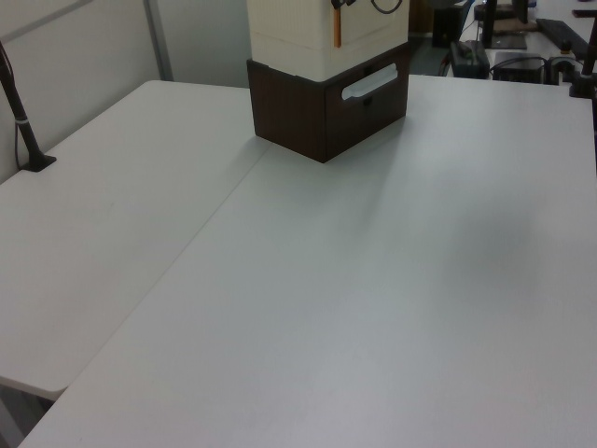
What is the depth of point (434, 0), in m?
0.971
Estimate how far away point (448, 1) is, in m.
0.964
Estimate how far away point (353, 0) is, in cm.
123.3
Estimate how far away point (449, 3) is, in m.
0.967
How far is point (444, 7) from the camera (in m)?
0.979
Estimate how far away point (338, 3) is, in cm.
119.3
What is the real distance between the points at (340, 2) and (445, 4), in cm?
28.6
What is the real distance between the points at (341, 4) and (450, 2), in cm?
29.7
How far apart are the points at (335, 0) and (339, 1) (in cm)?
1.0
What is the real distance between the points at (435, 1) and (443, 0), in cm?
1.5
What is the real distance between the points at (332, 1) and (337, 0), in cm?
1.3
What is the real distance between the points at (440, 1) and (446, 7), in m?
0.017
